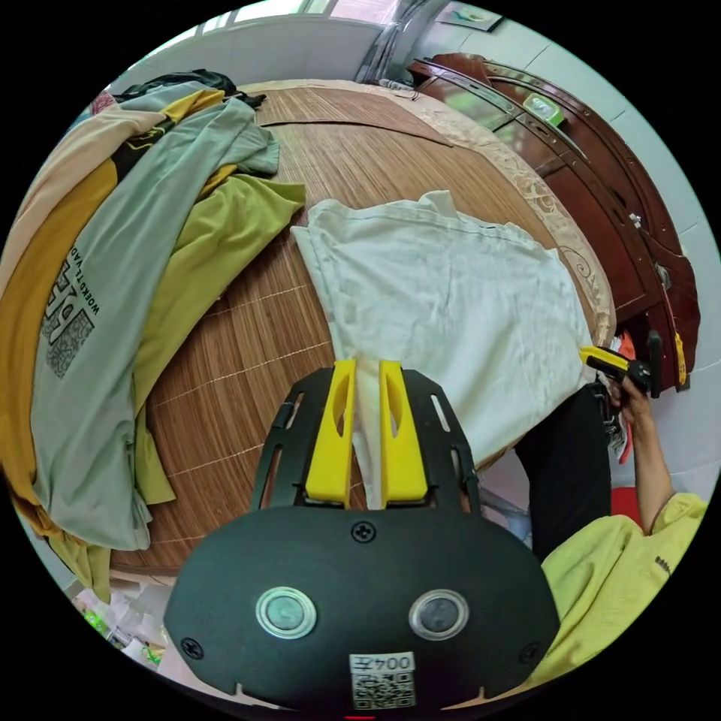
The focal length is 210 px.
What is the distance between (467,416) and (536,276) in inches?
18.88

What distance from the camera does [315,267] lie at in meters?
0.264

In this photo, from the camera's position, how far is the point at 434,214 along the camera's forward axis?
1.133 ft

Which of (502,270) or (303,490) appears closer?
(303,490)

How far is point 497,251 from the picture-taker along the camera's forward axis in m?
0.398

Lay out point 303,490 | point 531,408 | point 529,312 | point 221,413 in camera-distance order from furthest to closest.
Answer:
point 529,312 → point 531,408 → point 221,413 → point 303,490

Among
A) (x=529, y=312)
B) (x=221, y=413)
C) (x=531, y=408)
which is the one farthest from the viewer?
(x=529, y=312)

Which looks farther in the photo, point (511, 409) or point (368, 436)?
point (511, 409)

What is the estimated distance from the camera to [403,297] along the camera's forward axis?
0.973 ft

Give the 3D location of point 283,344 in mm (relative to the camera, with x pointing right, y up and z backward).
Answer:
(-103, 29, -257)

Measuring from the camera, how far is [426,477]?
66 mm

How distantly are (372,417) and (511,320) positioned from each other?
1.136ft

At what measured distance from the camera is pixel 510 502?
588 millimetres

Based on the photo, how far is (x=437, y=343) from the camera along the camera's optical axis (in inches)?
11.64

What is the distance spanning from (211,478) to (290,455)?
0.227m

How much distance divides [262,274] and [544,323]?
0.596m

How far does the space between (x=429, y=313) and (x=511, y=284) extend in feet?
0.885

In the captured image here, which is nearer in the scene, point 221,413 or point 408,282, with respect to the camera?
point 221,413

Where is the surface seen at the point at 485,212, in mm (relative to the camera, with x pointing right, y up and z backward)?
(354, 452, -458)

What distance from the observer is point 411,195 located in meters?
0.382

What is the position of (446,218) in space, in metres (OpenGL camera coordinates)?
(0.172, 0.312, -0.360)

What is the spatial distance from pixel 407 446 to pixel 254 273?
0.307m

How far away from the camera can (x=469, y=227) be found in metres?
0.384
